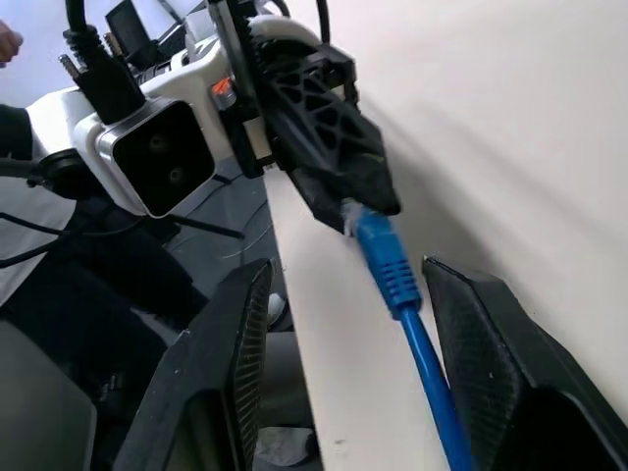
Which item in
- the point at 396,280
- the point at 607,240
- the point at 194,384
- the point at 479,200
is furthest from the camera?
the point at 479,200

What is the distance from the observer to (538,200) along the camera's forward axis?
182 mm

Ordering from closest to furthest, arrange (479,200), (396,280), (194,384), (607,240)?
(194,384)
(396,280)
(607,240)
(479,200)

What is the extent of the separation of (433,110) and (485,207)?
0.314 feet

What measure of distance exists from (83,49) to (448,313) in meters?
0.14

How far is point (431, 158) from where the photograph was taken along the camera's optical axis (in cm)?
23.9

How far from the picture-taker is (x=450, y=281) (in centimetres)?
8.3

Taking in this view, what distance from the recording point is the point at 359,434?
0.16 metres

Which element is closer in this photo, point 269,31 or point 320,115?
point 320,115

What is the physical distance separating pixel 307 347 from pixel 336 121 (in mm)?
123

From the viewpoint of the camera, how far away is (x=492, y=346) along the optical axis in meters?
0.06

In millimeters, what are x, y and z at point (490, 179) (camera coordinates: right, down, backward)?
(96, -30, -205)

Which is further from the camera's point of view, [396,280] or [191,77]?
[191,77]

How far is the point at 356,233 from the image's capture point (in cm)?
11.7

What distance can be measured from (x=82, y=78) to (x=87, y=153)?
0.03 metres

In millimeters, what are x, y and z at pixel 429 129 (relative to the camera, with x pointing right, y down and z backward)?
(79, -70, -255)

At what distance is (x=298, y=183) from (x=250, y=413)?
0.11 meters

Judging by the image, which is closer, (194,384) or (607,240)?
(194,384)

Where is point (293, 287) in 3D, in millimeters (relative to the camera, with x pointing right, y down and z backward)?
(-9, 32, -237)

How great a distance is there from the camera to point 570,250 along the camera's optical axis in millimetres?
162

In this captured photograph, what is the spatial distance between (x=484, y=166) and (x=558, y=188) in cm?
4.3

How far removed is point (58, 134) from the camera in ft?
0.72

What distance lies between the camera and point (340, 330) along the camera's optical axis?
201 mm
